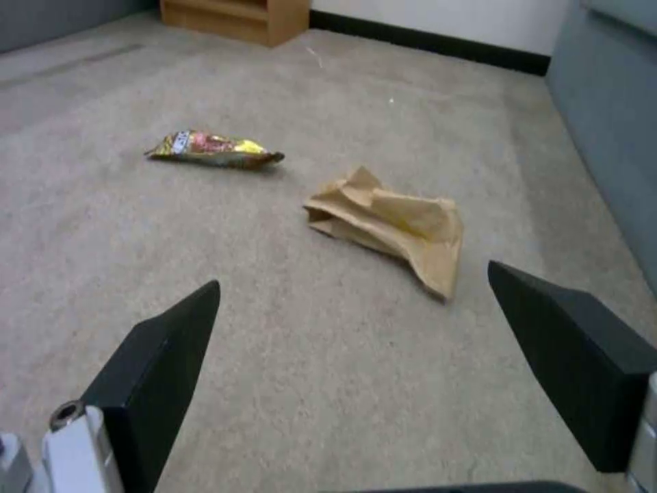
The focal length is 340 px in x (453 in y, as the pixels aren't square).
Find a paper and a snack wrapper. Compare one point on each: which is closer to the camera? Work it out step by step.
Paper: at (418, 230), depth ≈ 36.5 cm
Snack wrapper: at (190, 146), depth ≈ 50.9 cm
Compare the depths: 36.5 < 50.9
Closer: paper
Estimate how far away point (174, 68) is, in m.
0.79
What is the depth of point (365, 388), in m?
0.28
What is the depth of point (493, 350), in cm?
31.8
